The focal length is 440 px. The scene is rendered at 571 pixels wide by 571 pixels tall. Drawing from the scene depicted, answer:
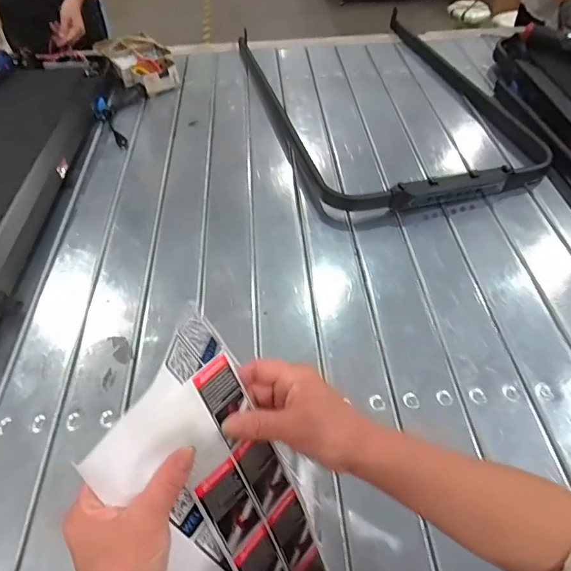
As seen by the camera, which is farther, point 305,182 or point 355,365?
point 305,182

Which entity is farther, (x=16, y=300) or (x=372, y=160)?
(x=372, y=160)

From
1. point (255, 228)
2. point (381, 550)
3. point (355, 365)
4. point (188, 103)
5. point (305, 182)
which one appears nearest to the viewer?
point (381, 550)

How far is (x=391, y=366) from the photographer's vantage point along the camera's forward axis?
0.715m

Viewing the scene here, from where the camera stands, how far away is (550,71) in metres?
1.219

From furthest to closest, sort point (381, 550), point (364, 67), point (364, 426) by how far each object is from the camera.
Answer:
point (364, 67) > point (381, 550) > point (364, 426)

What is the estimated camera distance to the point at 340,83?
1.357 metres

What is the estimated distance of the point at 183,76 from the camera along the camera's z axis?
1411 mm

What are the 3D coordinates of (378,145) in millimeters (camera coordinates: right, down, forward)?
(236, -361, 1130)

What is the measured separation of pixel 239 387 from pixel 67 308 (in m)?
0.565

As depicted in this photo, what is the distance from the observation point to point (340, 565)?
55.0 centimetres

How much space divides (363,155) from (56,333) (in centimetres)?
79.5

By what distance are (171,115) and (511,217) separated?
935 mm

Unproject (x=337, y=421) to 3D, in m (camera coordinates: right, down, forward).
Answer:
(0.038, 0.100, 0.337)

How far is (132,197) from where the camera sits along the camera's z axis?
3.328 feet

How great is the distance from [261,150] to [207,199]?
22.2 centimetres

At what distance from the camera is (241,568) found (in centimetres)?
34.8

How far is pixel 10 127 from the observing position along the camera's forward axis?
109.4 cm

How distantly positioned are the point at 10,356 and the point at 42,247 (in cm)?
25.4

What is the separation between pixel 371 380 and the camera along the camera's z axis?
69.5cm

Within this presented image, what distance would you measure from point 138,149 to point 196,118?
20.2 centimetres

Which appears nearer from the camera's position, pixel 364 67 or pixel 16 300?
pixel 16 300

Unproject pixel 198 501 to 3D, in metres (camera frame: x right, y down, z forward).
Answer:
(-0.063, 0.154, 0.326)
